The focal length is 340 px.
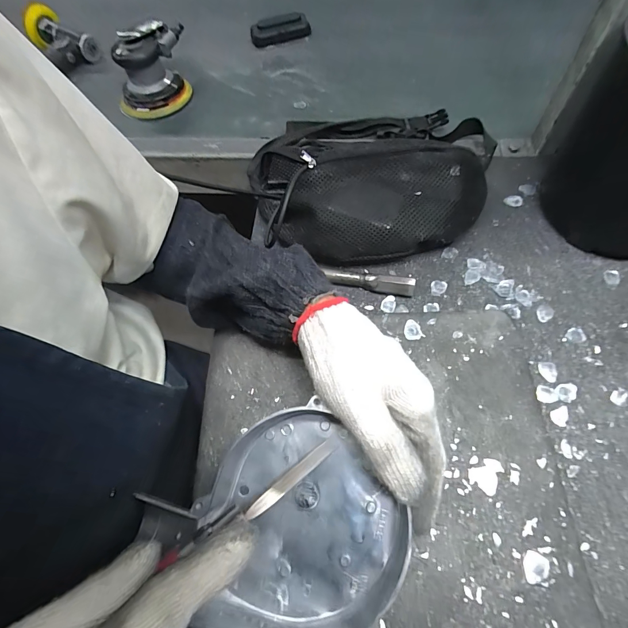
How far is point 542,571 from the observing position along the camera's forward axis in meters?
0.237

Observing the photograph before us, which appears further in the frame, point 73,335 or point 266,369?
point 266,369

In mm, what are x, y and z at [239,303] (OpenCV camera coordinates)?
(-58, -8, 281)

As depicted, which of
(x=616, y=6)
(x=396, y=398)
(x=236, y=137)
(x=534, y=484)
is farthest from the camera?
(x=236, y=137)

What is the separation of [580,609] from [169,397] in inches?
13.24

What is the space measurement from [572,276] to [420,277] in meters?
0.171

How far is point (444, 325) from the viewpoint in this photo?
0.327m

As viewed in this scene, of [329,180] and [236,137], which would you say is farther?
[236,137]

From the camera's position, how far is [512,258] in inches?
15.21

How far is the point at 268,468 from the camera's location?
0.884 ft

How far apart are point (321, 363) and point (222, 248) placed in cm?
15.2

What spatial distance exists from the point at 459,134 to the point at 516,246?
0.667 feet

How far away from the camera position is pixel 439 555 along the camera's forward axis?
0.250m

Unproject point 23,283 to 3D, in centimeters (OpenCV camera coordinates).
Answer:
(-16.4, -1.7, 21.0)

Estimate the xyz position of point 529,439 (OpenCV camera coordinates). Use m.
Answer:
(0.183, 0.105, 0.275)

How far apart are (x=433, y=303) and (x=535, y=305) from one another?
0.109 meters

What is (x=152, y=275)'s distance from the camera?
1.178 ft

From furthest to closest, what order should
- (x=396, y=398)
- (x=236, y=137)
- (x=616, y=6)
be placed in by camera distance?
(x=236, y=137)
(x=616, y=6)
(x=396, y=398)

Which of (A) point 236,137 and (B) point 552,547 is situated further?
(A) point 236,137

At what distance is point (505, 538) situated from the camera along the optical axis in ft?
0.817

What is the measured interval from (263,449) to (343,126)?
1.526ft

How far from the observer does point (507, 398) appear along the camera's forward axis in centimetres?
29.1

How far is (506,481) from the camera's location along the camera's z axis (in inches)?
10.41
